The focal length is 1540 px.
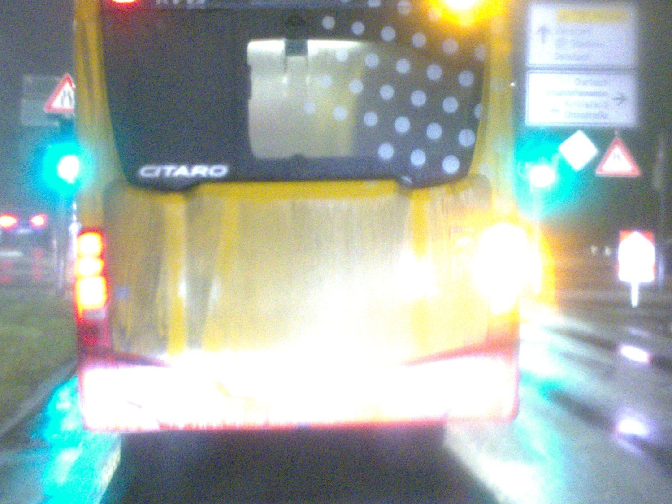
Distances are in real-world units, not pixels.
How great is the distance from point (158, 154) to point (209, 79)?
0.48m

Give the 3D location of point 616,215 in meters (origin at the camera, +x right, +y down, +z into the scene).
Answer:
(4.53, -0.59, 24.89)

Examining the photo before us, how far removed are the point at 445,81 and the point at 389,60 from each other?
1.03 feet

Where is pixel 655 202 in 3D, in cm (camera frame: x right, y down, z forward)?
(638, -98, 3076)

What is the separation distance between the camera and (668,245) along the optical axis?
24.8 meters

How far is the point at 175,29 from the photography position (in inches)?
317

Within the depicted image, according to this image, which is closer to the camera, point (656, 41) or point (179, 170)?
point (179, 170)

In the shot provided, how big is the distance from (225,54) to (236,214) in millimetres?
836

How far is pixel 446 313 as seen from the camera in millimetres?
8164

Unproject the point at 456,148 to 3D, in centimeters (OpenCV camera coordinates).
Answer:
(64, -55, 816)

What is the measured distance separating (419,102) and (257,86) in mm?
858

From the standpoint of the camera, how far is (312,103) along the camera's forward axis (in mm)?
8090

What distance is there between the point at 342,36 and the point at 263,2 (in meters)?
0.45

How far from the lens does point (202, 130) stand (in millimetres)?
8058

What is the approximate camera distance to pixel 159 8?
804 centimetres

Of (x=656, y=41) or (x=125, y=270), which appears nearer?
(x=125, y=270)

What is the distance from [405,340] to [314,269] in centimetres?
61

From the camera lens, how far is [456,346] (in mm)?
8184

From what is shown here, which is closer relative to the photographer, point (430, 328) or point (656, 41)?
point (430, 328)

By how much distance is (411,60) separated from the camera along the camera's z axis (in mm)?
8124

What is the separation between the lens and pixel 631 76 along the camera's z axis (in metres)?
30.8
